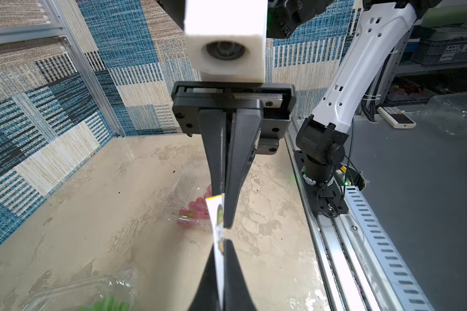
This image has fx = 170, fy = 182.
What is the lateral distance, with direction, from the gripper tips to the white sticker strip located at column 214, row 202 in mm?
Answer: Around 5mm to the left.
Report the white sticker strip located at column 214, row 202's offset above or below the gripper's aim line in the end effector's frame. (Unit: mm)
Answer: Offset is 33mm up.
